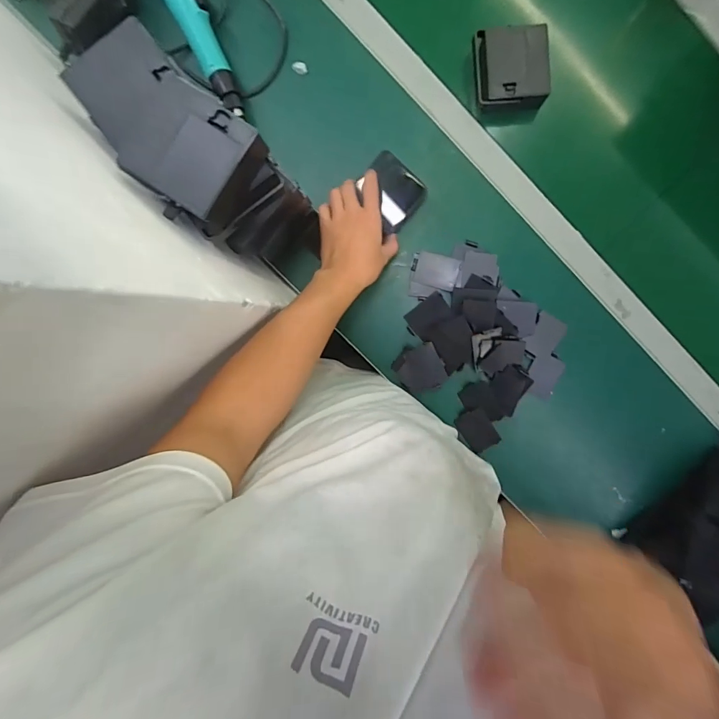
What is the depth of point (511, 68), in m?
0.515
